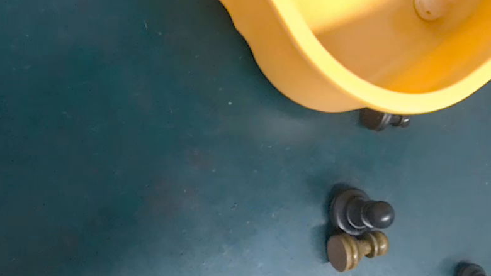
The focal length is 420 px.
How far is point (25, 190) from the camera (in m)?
0.165
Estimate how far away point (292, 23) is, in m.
0.128
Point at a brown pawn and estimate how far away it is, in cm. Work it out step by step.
Location: (347, 249)
Endpoints: (328, 257), (386, 236)
Apparent size = √((386 - 328)² + (257 - 236)²) = 62 px
Actual size ≈ 2.8 cm
Depth = focal length × actual size / apparent size = 420 × 2.8 / 62 = 19.0 cm
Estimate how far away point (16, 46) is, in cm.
16.7
